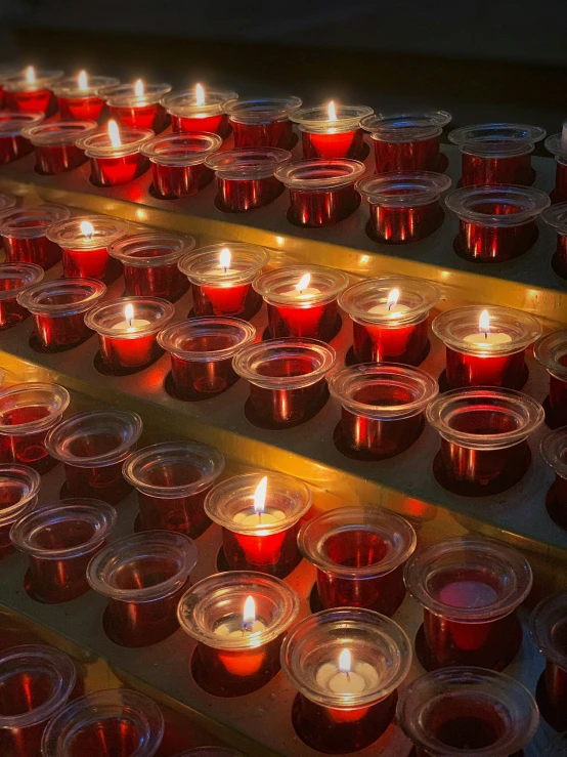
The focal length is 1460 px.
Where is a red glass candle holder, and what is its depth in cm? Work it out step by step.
Location: (468, 601)
Endpoints: (468, 664), (469, 536)
Span in pixels = √((469 - 468)² + (664 - 536)²) = 128 px
Actual span ≈ 7.4 cm
Depth = focal length · actual span / span in pixels = 1460 · 7.4 / 128 = 84.4 cm
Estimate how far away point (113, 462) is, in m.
0.979
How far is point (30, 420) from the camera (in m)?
1.046
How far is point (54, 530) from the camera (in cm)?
95.6
